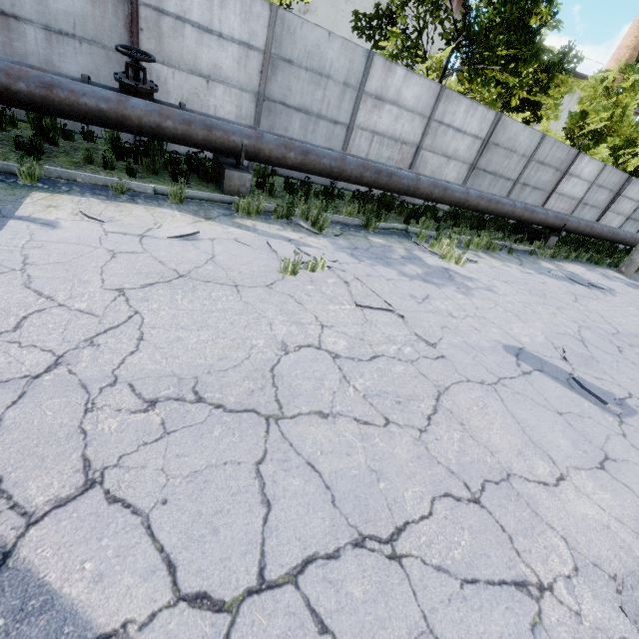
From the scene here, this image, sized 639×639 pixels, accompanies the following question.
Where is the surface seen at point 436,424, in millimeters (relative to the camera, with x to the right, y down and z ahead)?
(1030, 925, 2805)

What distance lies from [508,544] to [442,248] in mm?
6669

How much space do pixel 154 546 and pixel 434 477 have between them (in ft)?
6.00

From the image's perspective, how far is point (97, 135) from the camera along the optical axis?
7203 mm

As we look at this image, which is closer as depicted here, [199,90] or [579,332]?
[579,332]

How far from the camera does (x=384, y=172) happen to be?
8.02 meters

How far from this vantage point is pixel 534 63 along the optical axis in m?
11.3

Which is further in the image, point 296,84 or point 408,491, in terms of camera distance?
point 296,84

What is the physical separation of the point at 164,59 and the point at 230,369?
27.8ft

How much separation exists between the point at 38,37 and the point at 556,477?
11100 millimetres

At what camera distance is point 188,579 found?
4.91ft

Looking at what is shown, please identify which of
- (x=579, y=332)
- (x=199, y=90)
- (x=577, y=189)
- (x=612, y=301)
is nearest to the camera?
(x=579, y=332)

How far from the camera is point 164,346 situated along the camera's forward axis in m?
2.68

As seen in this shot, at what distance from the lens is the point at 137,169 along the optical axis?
6566 mm

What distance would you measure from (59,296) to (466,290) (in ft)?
19.6

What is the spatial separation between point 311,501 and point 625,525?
8.23 ft

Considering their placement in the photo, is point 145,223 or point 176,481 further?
point 145,223

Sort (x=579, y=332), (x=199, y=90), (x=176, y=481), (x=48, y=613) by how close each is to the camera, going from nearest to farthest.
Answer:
(x=48, y=613)
(x=176, y=481)
(x=579, y=332)
(x=199, y=90)

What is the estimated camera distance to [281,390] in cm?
263

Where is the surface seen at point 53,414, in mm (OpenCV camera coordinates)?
(-1631, 585, 1959)

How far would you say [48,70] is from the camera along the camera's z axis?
5.52 meters

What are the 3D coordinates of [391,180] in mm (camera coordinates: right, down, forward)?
(1850, -3559, 8164)

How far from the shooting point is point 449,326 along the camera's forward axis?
177 inches
